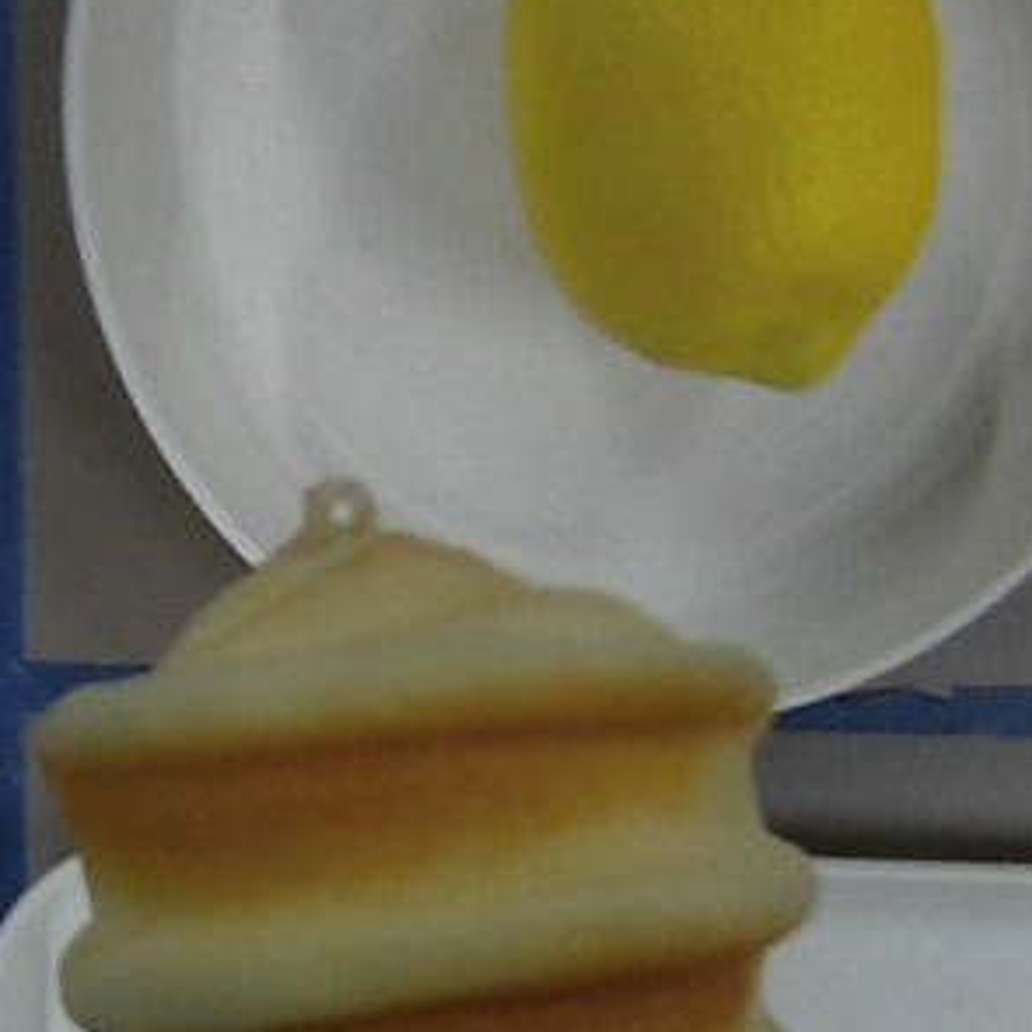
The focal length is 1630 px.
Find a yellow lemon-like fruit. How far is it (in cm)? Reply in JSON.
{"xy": [732, 103], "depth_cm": 23.3}
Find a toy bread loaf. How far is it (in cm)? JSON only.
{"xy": [414, 981], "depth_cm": 12.3}
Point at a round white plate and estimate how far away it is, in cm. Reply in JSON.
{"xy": [257, 246], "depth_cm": 29.1}
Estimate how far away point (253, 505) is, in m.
0.29
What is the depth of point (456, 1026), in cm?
12.6
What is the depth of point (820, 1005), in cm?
33.5
